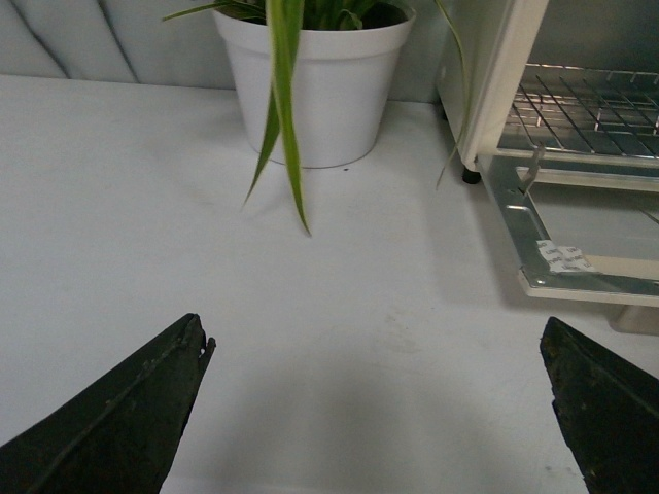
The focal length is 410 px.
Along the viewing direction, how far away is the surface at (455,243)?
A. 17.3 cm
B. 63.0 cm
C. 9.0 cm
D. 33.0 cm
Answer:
D
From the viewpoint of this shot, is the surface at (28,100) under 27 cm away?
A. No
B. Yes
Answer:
A
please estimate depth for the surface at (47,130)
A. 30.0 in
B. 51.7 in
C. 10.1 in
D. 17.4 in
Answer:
D
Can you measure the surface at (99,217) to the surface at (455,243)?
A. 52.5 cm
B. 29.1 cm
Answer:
B
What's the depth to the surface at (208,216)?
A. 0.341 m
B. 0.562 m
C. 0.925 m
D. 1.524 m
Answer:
A
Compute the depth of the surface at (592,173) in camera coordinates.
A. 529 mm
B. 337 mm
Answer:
B
